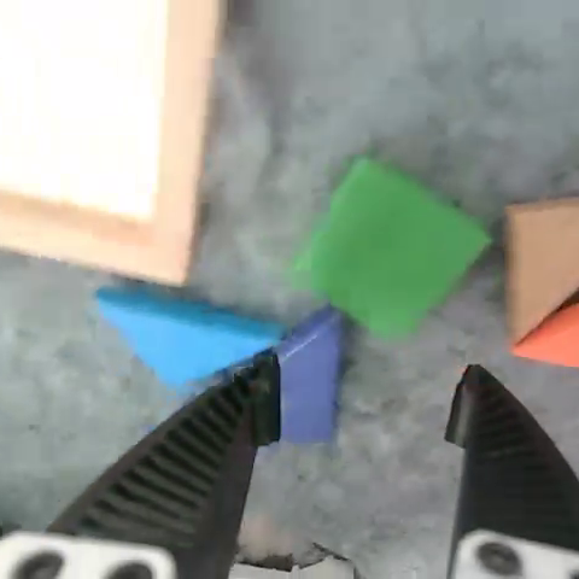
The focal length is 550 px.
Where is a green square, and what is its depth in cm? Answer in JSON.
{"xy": [390, 250], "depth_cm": 12.5}
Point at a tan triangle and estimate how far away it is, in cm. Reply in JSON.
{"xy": [561, 240], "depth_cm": 12.3}
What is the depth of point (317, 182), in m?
0.127
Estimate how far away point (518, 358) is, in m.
0.151
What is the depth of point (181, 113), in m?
0.112
